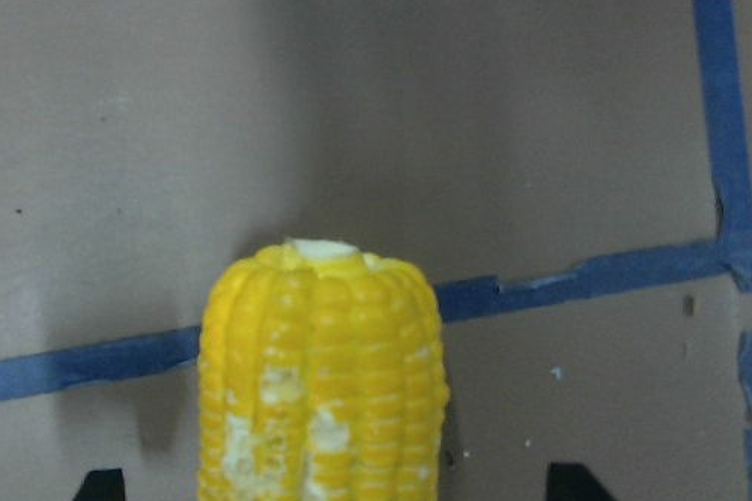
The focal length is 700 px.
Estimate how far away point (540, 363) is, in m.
0.174
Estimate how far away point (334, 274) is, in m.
0.129
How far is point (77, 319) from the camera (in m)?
0.167
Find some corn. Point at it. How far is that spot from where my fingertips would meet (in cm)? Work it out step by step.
Where the fingertips would meet: pixel (330, 484), depth ≈ 16.0 cm
Corn: pixel (324, 393), depth ≈ 12.2 cm
Ahead = object depth - fingertip depth = 12.2 - 16.0 = -3.8 cm
Right of the fingertips ≈ -0.4 cm
Down from the fingertips ≈ -3.0 cm
Total distance = sqrt(ahead^2 + right^2 + down^2) = sqrt((-3.8)^2 + (-0.4)^2 + (-3.0)^2) = 4.9 cm
